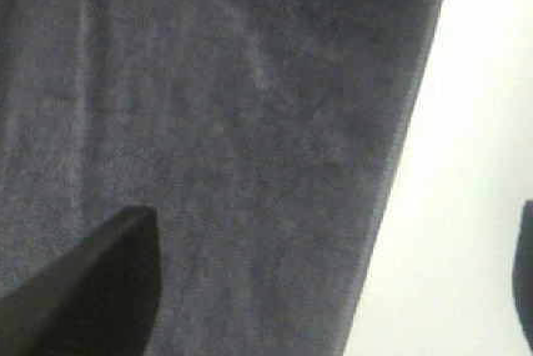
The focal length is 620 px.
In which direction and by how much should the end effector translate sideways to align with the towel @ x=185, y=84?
That's 8.5 cm left.

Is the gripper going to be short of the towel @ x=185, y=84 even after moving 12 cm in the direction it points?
yes

